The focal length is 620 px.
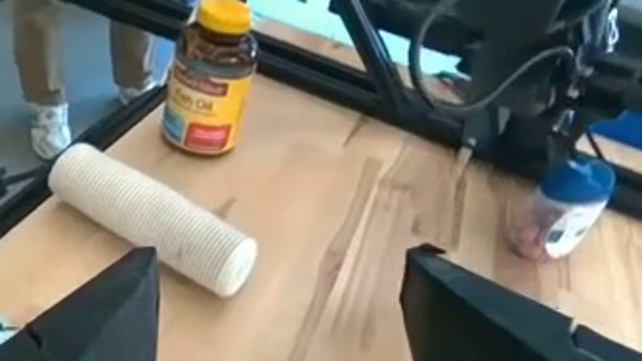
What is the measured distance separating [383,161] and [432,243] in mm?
119

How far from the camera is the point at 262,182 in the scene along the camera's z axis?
1.838 feet

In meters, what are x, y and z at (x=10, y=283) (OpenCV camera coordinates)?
(-0.205, 0.069, 0.384)

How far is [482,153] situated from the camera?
713 millimetres

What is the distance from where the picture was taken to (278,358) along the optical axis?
1.340 ft

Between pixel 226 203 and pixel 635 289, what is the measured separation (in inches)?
14.73

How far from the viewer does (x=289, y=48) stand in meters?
0.78

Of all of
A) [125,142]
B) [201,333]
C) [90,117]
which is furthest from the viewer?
[90,117]

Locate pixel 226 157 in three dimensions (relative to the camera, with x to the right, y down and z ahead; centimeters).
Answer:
(-9.0, -2.1, 57.4)

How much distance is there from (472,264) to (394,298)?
99 millimetres

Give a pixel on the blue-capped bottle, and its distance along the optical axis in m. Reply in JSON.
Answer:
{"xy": [572, 209], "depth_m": 0.544}

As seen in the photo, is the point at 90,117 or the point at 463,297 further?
the point at 90,117

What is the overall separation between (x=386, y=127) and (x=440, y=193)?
115 mm

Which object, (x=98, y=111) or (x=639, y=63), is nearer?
(x=639, y=63)

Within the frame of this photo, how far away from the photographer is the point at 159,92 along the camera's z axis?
63.9cm

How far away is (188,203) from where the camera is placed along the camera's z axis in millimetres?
433

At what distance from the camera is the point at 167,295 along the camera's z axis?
421 mm

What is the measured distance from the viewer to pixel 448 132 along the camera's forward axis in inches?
27.94
